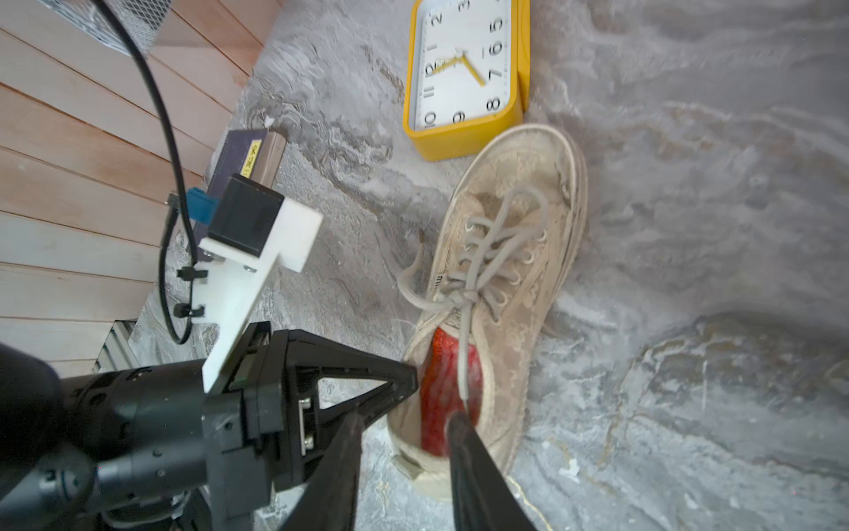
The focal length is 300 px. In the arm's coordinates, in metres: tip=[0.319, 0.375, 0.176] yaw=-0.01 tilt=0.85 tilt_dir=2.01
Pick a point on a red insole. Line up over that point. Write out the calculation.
Red insole: pixel (437, 382)
Going straight down, the gripper lands at: (475, 397)
Error right in the picture: about -0.023 m
Error up in the picture: about 0.007 m
Picture right, in the arm's axes = (cos(yaw), sin(yaw)) = (cos(-0.01), sin(-0.01)) = (1.000, -0.010)
Picture up, in the arm's axes = (-sin(yaw), cos(yaw)) = (0.010, 1.000)
Move = error right * picture right + error up * picture up = -0.023 * (1.000, -0.010) + 0.007 * (0.010, 1.000) = (-0.023, 0.007) m
Target = tip + move = (0.319, 0.375) + (-0.023, 0.007) = (0.296, 0.382) m
Length of the move = sqrt((-0.023)^2 + 0.007^2) = 0.024 m
Already lined up (within 0.02 m)? 0.024 >= 0.02, so no
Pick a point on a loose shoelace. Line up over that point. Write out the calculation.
Loose shoelace: pixel (464, 350)
Going straight down, the gripper lands at: (475, 397)
Error right in the picture: about -0.001 m
Error up in the picture: about 0.025 m
Picture right, in the arm's axes = (cos(yaw), sin(yaw)) = (cos(-0.01), sin(-0.01)) = (1.000, -0.010)
Picture up, in the arm's axes = (-sin(yaw), cos(yaw)) = (0.010, 1.000)
Move = error right * picture right + error up * picture up = -0.001 * (1.000, -0.010) + 0.025 * (0.010, 1.000) = (-0.001, 0.025) m
Target = tip + move = (0.319, 0.375) + (-0.001, 0.025) = (0.318, 0.400) m
Length of the move = sqrt((-0.001)^2 + 0.025^2) = 0.025 m
Already lined up (within 0.02 m)? 0.025 >= 0.02, so no
